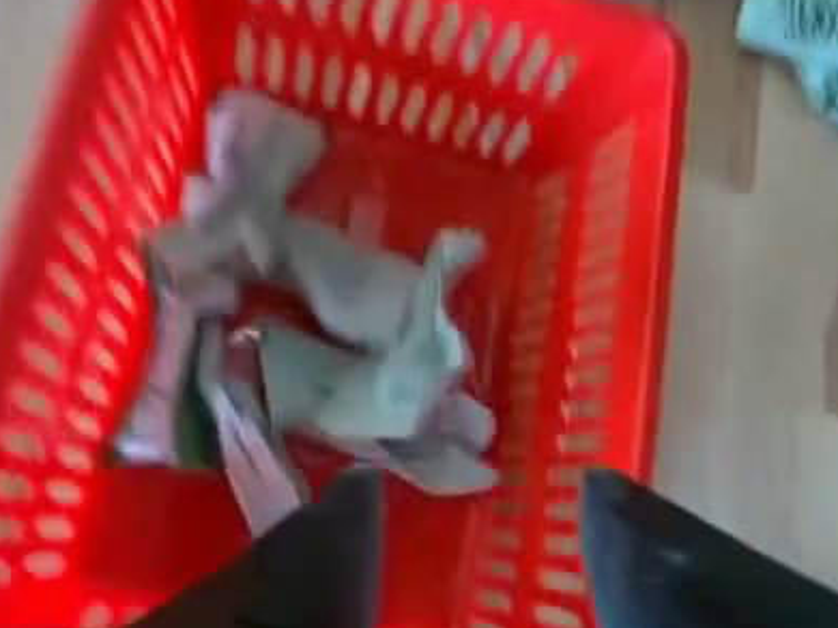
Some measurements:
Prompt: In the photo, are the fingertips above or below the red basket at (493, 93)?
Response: Below.

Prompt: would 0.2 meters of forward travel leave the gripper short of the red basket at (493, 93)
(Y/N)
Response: N.

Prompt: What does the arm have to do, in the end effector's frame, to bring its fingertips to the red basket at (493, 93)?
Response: 0.005 meters to the right / 0.063 meters up / 0.083 meters forward.

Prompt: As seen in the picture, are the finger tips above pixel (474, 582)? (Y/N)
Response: Y.

